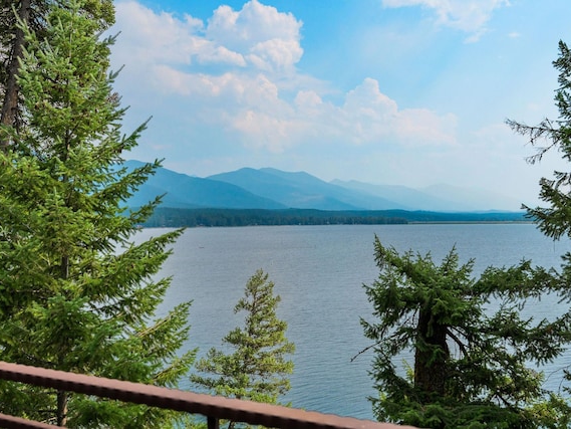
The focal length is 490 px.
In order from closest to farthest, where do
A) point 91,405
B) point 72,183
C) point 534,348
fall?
1. point 91,405
2. point 72,183
3. point 534,348

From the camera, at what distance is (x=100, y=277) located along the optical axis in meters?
7.39

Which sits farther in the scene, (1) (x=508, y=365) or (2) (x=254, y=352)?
(2) (x=254, y=352)

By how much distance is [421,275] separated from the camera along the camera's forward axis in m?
9.74

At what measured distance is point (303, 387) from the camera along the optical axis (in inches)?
1045

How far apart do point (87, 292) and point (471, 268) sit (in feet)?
24.8

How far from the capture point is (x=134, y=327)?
7.97 meters

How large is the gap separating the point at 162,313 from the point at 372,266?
148ft

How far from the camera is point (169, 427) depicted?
25.9 ft

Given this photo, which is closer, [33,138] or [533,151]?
[33,138]

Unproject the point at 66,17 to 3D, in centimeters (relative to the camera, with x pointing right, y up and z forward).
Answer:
(-366, 329, 809)

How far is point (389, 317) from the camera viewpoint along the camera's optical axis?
31.8 ft

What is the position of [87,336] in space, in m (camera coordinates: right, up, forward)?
(-2.84, -1.74, 6.94)

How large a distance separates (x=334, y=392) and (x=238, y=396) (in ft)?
27.4

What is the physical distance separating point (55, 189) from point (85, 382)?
5659mm

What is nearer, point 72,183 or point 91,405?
point 91,405

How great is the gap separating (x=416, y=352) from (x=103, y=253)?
20.0 feet

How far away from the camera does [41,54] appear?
7397mm

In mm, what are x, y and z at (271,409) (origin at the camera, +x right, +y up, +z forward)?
(-43, -589, 1475)

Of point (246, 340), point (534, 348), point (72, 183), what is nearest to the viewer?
point (72, 183)

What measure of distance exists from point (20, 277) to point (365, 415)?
20.8 metres

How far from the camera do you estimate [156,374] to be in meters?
8.32

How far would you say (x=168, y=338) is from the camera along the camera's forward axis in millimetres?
8236
